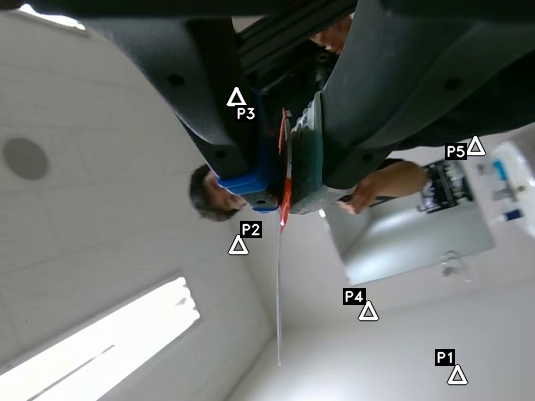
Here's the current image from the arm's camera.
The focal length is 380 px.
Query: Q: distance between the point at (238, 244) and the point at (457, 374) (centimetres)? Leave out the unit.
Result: 159
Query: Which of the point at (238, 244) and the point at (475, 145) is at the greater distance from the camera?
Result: point at (238, 244)
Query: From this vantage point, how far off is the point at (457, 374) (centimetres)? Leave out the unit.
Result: 154
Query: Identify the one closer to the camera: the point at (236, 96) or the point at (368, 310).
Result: point at (236, 96)
